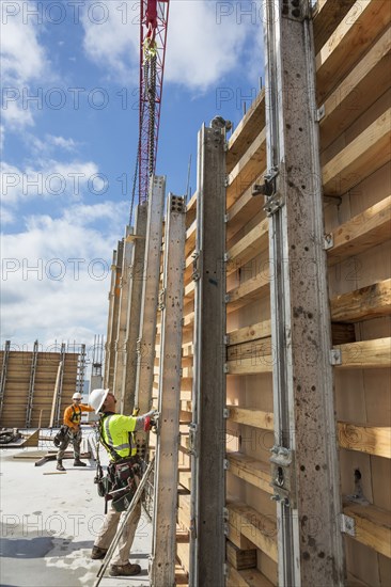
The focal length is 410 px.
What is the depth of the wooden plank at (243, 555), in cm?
318.0
